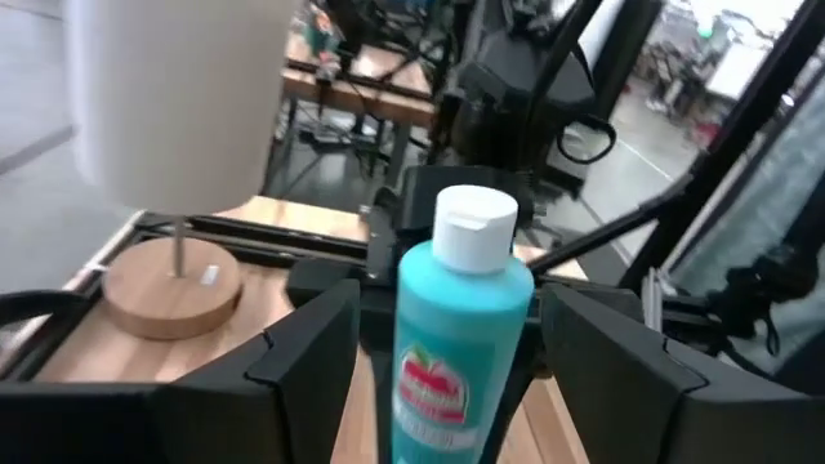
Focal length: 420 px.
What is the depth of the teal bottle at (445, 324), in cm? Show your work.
True size: about 4.3 cm
Opposite edges: (394, 322), (522, 329)
Apparent size = sqrt((522 - 394)^2 + (329 - 322)^2) = 128 px
Distance = focal length * true size / apparent size = 420 * 4.3 / 128 = 14.1 cm
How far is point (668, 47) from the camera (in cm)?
446.5
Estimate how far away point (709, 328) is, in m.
0.718
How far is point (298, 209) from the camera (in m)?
0.732
